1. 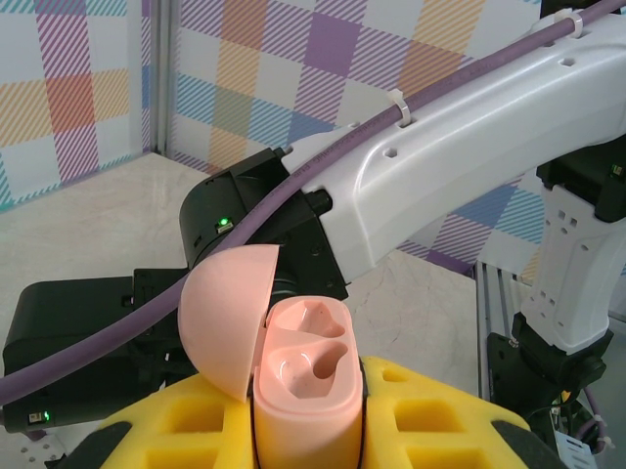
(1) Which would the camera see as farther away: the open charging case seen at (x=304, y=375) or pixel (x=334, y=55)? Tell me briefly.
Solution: Pixel (x=334, y=55) sits farther back.
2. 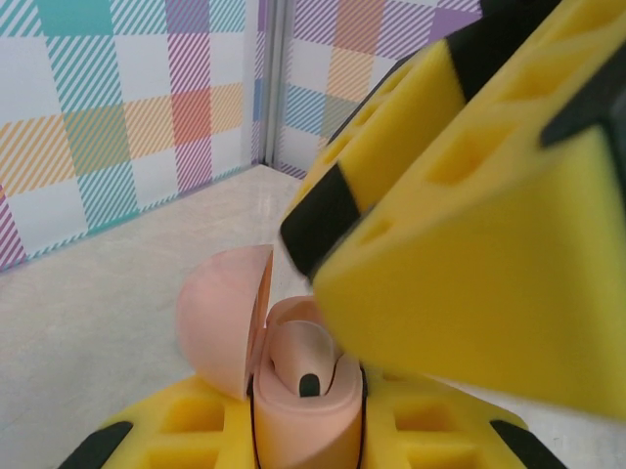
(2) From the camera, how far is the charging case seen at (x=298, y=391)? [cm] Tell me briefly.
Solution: Roughly 6.4 cm from the viewpoint.
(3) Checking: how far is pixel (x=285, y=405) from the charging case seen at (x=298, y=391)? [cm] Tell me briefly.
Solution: Roughly 0.4 cm in a straight line.
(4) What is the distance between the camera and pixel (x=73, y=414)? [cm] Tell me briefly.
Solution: It's about 33.4 cm away.
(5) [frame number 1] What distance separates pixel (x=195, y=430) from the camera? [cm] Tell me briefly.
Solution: Pixel (x=195, y=430) sits about 7.4 cm away.
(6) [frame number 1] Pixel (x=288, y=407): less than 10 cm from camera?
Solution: Yes.
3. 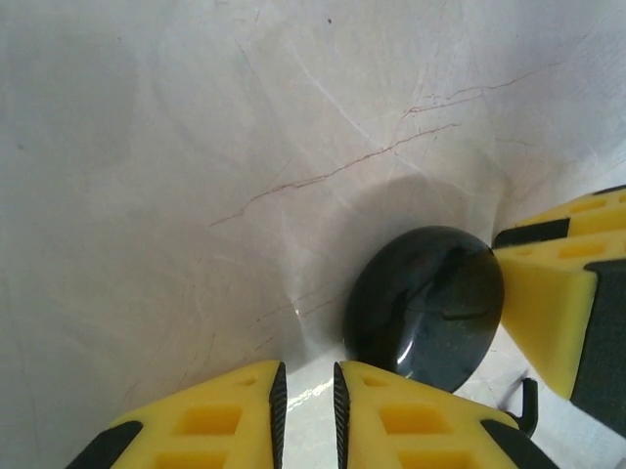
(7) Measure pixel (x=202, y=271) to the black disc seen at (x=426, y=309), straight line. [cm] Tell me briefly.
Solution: About 5.0 cm apart.
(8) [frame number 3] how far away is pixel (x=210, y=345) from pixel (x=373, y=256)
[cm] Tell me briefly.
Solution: About 4.6 cm, straight-line.
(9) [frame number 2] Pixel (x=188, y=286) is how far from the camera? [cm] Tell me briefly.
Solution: It's 6.9 cm away.
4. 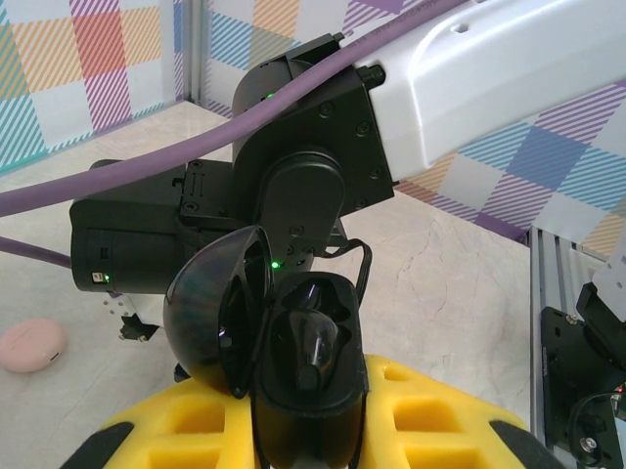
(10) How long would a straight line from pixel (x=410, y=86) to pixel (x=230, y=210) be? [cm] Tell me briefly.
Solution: I get 9.6 cm.
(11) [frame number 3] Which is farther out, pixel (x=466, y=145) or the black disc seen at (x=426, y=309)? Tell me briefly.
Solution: I think pixel (x=466, y=145).
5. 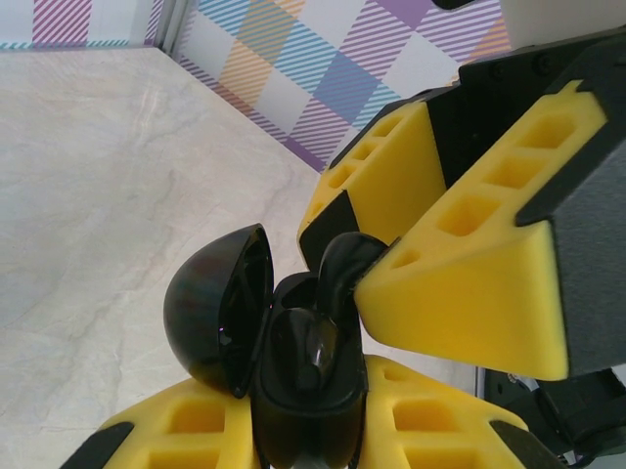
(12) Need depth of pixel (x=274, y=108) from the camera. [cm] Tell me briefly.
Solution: 72.1 cm or so.
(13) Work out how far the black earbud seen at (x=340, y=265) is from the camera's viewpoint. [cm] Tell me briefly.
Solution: Looks like 8.4 cm.
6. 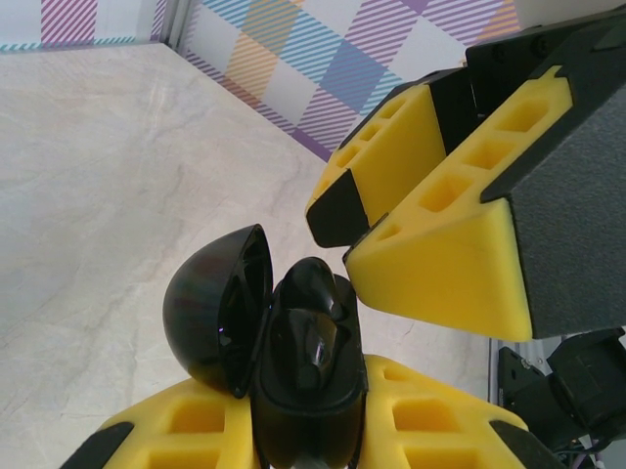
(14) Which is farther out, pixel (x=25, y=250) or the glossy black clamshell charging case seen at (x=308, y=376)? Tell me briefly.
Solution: It's pixel (x=25, y=250).
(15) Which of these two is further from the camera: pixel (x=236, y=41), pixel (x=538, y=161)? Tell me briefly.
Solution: Probably pixel (x=236, y=41).
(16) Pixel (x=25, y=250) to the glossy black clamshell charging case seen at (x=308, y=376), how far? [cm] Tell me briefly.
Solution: roughly 33.4 cm
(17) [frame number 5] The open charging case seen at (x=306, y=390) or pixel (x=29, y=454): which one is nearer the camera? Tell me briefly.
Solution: The closer one is the open charging case seen at (x=306, y=390).
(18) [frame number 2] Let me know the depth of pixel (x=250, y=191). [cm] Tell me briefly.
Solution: 72.5 cm, roughly.
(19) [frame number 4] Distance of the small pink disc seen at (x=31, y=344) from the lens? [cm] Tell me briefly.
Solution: The small pink disc seen at (x=31, y=344) sits about 33.2 cm away.
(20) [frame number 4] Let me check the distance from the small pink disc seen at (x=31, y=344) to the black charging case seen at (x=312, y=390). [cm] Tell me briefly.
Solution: The distance is about 36.7 cm.
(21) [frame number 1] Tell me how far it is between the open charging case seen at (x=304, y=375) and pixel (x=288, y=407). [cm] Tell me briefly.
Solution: About 1.2 cm, straight-line.
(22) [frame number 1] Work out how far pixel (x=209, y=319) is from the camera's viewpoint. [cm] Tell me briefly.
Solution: Looks like 7.7 cm.
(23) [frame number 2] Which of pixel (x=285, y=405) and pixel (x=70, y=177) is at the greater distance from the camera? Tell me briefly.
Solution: It would be pixel (x=70, y=177).
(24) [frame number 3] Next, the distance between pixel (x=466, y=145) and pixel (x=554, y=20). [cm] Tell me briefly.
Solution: The distance is about 5.1 cm.
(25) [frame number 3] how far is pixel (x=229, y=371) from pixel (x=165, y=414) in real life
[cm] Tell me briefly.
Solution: About 2.2 cm apart.
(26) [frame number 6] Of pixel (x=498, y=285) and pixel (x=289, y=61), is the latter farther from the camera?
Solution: Yes.
